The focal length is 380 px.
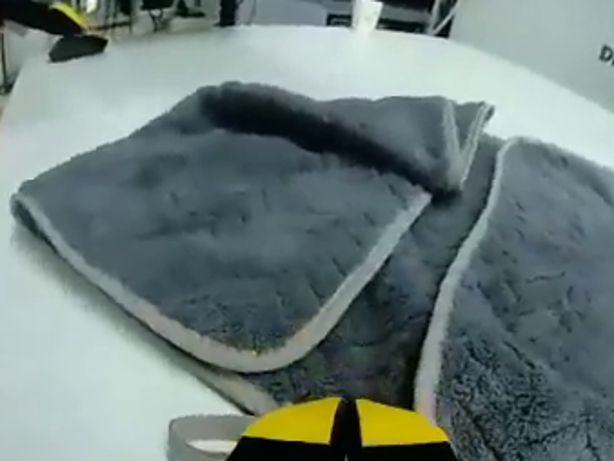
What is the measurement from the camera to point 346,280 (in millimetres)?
158

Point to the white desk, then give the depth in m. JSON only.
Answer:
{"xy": [95, 391], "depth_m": 0.114}

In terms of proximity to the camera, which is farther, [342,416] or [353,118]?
[353,118]

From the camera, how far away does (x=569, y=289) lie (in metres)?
0.163

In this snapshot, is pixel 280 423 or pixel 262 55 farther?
pixel 262 55

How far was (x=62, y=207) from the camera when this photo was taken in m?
0.176

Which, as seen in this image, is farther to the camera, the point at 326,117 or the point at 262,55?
the point at 262,55

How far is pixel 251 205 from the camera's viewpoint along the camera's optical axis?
0.657ft

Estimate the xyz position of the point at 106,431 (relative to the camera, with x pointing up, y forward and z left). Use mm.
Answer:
(-67, 103, 68)

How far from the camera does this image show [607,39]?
1668mm

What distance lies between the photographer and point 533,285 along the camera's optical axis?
16.5cm

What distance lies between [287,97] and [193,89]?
15.9cm

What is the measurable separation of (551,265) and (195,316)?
0.584 feet

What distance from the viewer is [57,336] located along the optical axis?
12.8 centimetres

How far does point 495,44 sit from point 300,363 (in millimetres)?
2795

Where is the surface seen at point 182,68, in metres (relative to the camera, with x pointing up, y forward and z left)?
(0.202, 0.434, 0.158)

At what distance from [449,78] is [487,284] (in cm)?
50.0

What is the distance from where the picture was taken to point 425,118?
265 mm
